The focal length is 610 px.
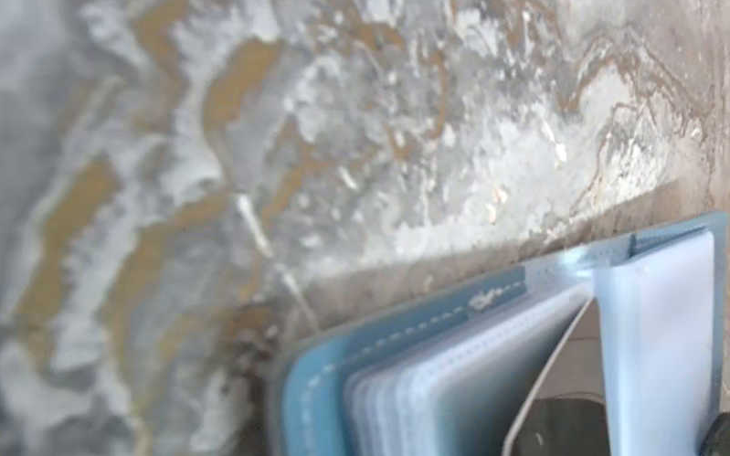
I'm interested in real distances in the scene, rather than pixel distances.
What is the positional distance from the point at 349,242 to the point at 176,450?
0.03m

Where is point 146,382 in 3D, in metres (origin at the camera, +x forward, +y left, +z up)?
(0.071, 0.021, -0.015)

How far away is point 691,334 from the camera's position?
0.491 feet

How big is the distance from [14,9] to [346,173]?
0.121 feet

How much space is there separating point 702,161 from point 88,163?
0.623 ft

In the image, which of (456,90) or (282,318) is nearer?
(282,318)

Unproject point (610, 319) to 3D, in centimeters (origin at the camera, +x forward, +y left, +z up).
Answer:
(12.1, -5.1, -1.8)

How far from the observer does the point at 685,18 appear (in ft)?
0.61

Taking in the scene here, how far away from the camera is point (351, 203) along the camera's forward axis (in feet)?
0.30

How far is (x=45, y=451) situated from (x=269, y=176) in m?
0.04

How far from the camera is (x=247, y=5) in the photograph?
0.268 feet

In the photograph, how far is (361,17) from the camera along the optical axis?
0.306 ft

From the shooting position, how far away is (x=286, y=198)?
8.3 centimetres

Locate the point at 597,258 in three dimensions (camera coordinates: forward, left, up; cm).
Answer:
(12.9, -5.1, -0.6)

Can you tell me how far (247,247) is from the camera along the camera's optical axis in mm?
79

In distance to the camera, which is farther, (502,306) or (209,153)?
(502,306)

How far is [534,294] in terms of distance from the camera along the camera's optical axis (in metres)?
0.11

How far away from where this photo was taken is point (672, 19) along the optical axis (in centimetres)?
17.8

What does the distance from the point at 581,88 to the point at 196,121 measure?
0.300 ft

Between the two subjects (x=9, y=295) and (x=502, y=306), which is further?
(x=502, y=306)

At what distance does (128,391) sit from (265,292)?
0.02m
